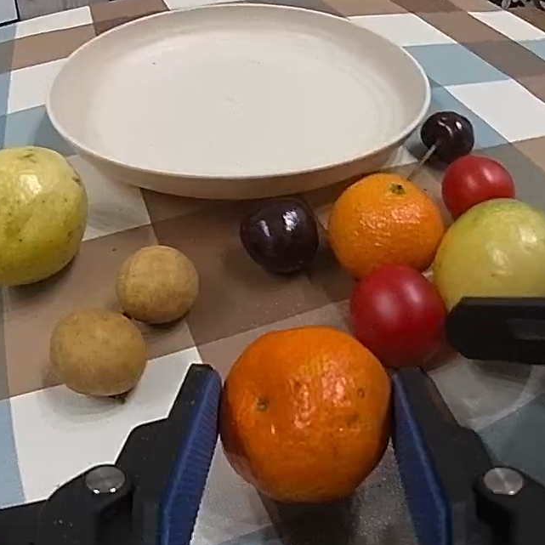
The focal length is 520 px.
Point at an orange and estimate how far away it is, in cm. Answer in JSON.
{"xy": [306, 394], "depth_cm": 10.5}
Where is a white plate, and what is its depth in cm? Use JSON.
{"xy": [221, 102], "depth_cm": 27.6}
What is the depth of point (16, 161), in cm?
15.7
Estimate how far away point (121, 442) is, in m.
0.141
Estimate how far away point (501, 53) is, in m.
0.376
